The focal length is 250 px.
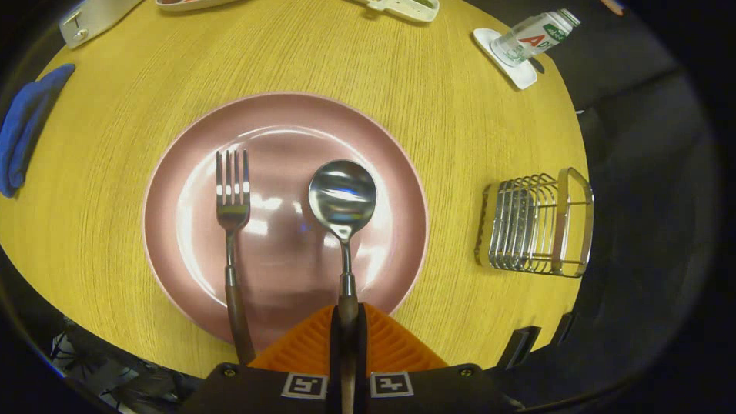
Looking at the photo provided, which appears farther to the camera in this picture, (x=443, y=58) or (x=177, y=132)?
(x=443, y=58)

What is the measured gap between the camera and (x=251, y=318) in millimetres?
150

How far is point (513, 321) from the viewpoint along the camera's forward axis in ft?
0.848

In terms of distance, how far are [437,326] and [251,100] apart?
0.904 feet

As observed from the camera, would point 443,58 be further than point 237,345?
Yes

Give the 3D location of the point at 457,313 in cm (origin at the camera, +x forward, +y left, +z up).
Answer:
(22.5, -9.3, -12.4)

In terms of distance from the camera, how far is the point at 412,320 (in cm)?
20.6

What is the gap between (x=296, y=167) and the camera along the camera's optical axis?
0.590 feet

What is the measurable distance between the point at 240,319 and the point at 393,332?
0.093 m

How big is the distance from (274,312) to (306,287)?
3.2 cm

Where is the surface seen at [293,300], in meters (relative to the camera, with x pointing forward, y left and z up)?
(0.165, 0.053, -0.077)

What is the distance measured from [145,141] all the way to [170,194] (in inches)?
2.93

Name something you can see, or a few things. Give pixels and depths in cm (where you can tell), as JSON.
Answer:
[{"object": "pink plate", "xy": [392, 154], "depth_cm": 18.4}, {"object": "white box", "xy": [108, 1]}, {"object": "bottle", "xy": [536, 36]}, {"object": "wire cutlery holder", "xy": [536, 222]}, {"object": "spoon", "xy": [343, 200]}, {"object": "blue cloth", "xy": [24, 126]}]

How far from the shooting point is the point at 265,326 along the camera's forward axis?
0.151 m

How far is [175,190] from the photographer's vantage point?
0.465ft

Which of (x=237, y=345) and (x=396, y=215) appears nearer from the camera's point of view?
(x=237, y=345)

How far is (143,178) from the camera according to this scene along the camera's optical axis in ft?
0.472

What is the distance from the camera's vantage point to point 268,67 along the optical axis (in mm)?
188
